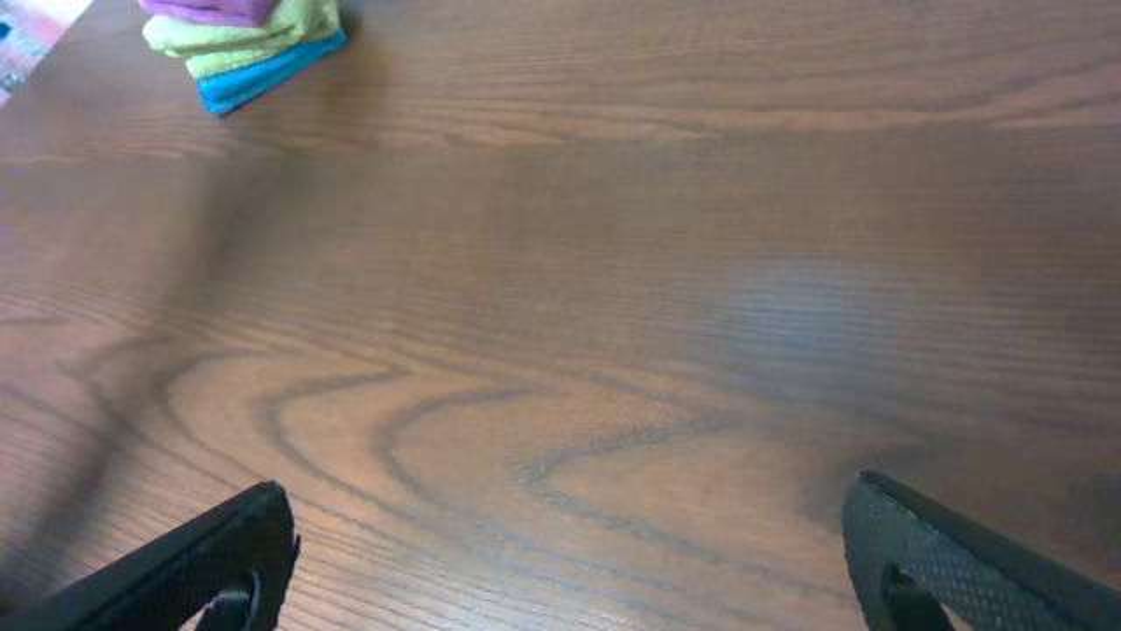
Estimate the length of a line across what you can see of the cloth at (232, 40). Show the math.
True size: about 16.1 cm
Opposite edges: (156, 50), (339, 27)
Apparent size = sqrt((339 - 156)^2 + (50 - 27)^2) = 184 px
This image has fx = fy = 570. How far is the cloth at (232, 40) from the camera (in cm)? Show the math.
Distance from the camera = focal length * true size / apparent size = 570 * 16.1 / 184 = 49.9 cm
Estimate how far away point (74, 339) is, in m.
0.471
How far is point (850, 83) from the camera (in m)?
0.341
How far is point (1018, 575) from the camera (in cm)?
6.0
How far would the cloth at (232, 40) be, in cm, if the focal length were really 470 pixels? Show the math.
Distance from the camera = focal length * true size / apparent size = 470 * 16.1 / 184 = 41.1 cm
